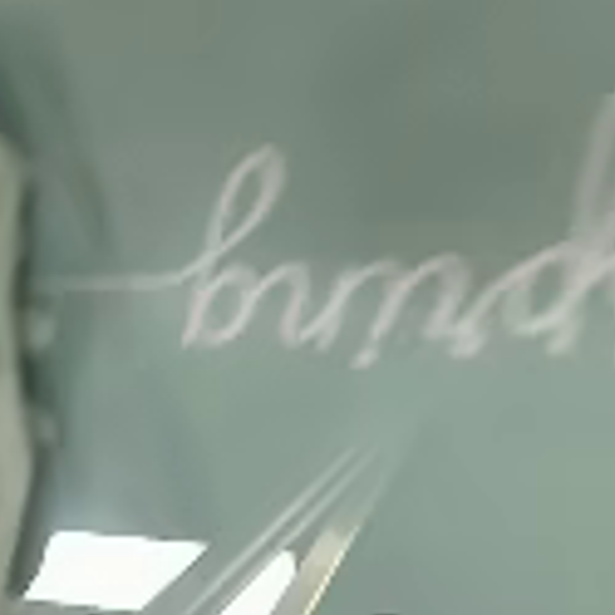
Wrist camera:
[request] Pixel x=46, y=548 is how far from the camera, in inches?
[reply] around 11.0 inches
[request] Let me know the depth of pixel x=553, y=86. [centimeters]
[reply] around 18.9 centimeters
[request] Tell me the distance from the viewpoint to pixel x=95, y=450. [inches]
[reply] around 10.2 inches
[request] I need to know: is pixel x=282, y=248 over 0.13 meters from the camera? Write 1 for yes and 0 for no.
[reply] 1
